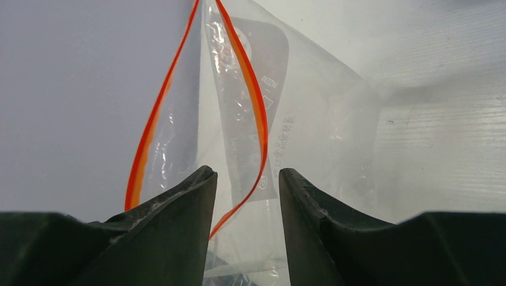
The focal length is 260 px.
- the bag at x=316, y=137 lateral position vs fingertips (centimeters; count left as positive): -9.7
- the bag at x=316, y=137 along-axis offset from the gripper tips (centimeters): 16.4
